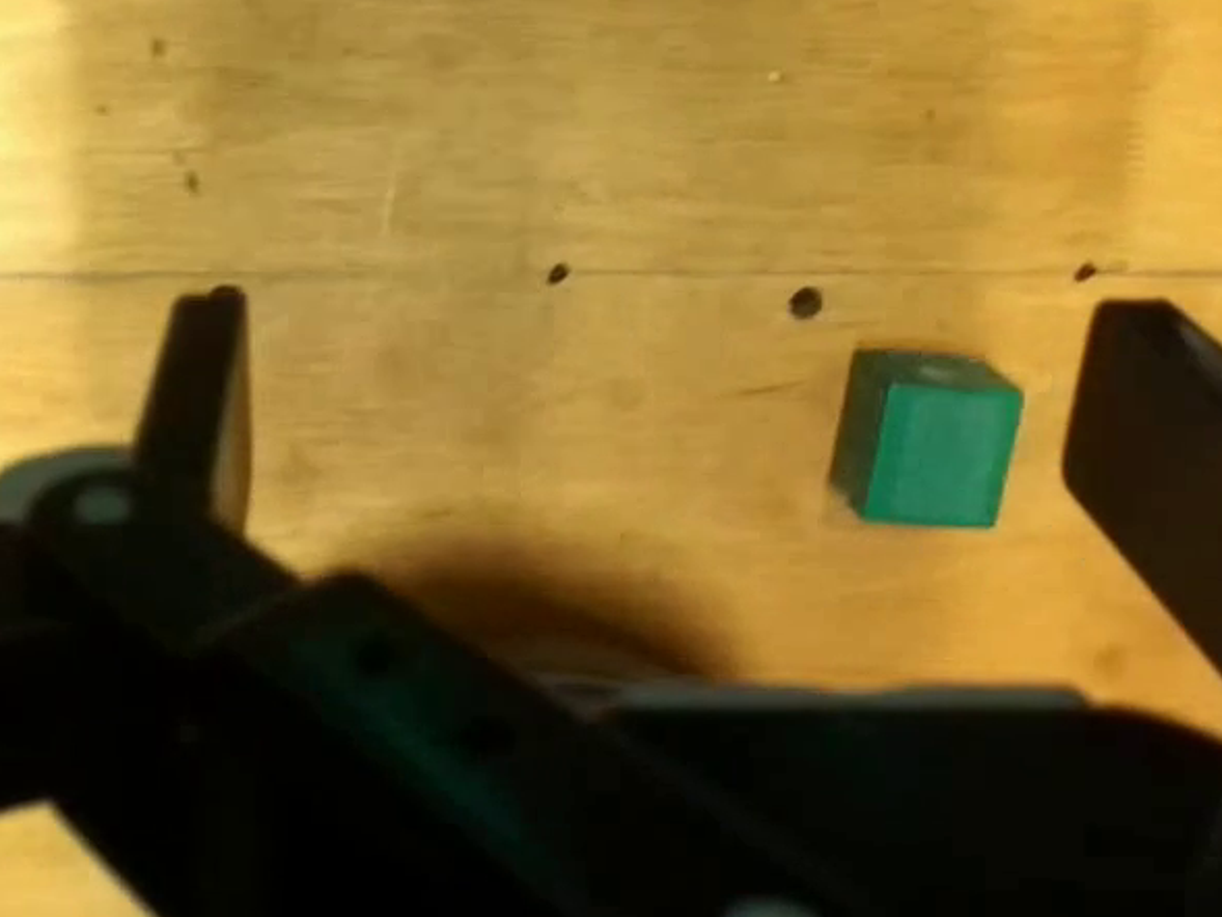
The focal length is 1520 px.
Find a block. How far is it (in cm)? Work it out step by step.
Location: (938, 442)
Edges: (838, 424), (1011, 456)
Size in pixels = √((1011 - 838)² + (456 - 424)²) = 176 px
True size ≈ 4.5 cm
Depth = focal length × true size / size in pixels = 1520 × 4.5 / 176 = 38.9 cm
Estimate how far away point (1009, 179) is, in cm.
40.5
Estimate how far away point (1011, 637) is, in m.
0.43
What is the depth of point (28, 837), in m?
0.45
